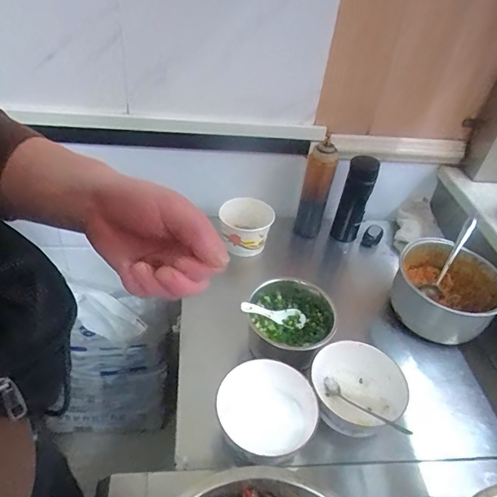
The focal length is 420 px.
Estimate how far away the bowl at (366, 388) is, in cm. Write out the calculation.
Opposite edges: (313, 388), (409, 388)
Actual size across the view ≈ 15.3 cm
Size in the image = 409 − 313 = 96 px
Depth = focal length × actual size ÷ size in the image = 420 × 15.3 ÷ 96 = 66.9 cm
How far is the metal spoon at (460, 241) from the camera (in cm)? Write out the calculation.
Opposite edges: (477, 219), (423, 294)
Actual size across the view ≈ 19.2 cm
Size in the image = √((477 − 423)² + (294 − 219)²) = 92 px
Depth = focal length × actual size ÷ size in the image = 420 × 19.2 ÷ 92 = 87.7 cm
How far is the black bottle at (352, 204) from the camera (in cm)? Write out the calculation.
Opposite edges: (368, 155), (342, 242)
Actual size across the view ≈ 20.6 cm
Size in the image = √((368 − 342)² + (242 − 155)²) = 91 px
Depth = focal length × actual size ÷ size in the image = 420 × 20.6 ÷ 91 = 95.1 cm
